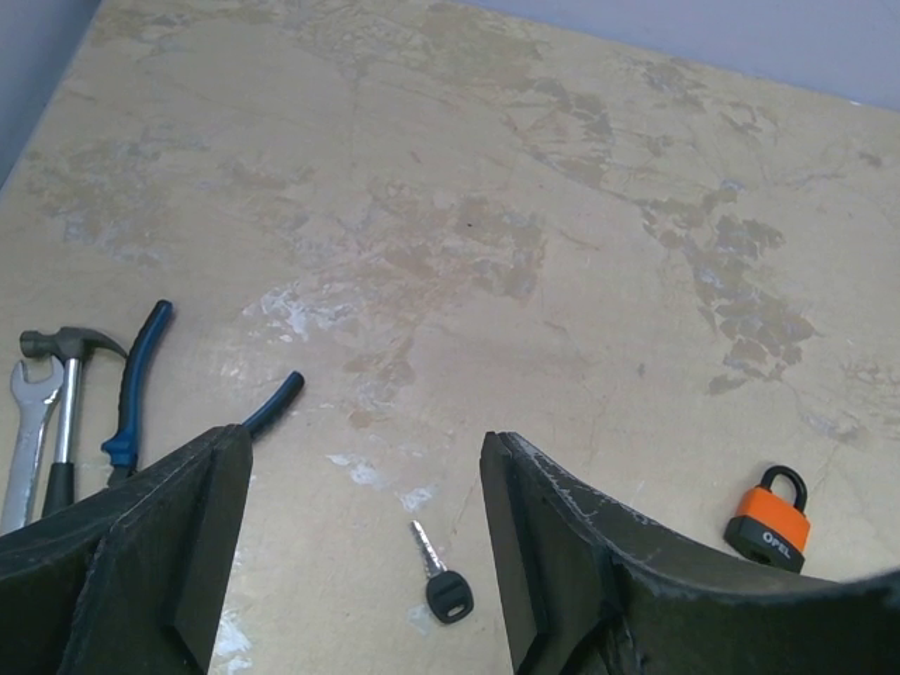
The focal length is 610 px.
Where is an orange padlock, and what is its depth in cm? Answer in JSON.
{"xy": [767, 530], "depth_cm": 38.8}
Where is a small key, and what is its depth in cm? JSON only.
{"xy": [447, 589], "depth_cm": 36.5}
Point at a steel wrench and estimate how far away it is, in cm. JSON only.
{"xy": [38, 394], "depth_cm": 37.3}
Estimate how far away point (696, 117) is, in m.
0.552
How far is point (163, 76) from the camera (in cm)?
48.9
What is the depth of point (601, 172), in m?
0.512
